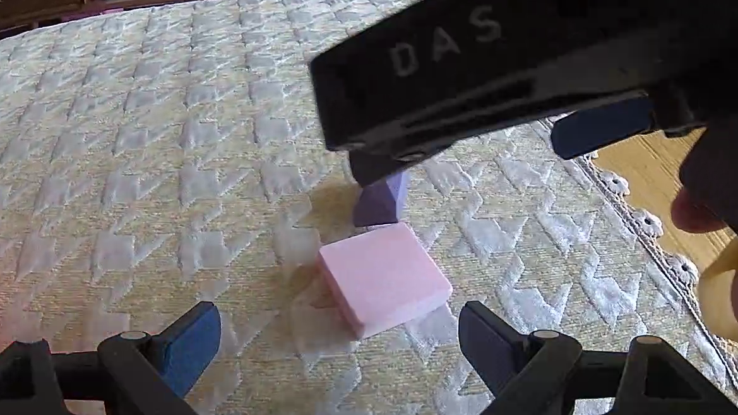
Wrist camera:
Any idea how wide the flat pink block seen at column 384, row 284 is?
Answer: About 0.043 metres
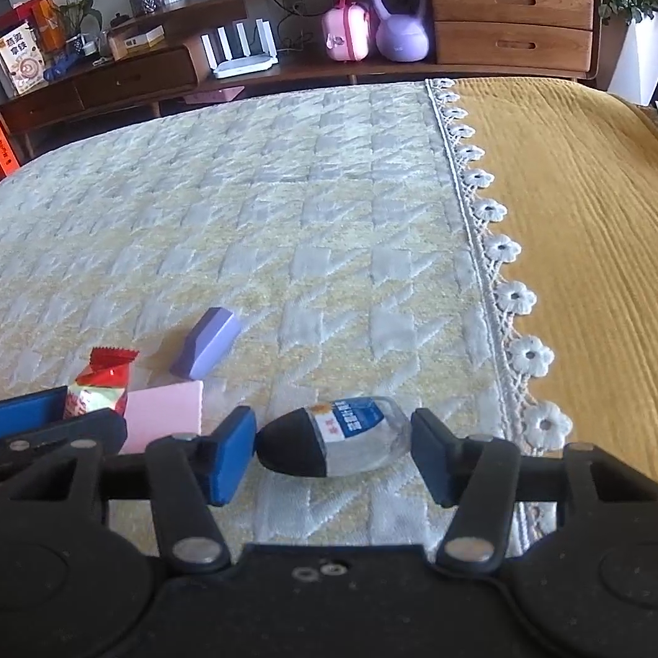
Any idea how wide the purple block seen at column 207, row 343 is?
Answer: About 0.020 metres
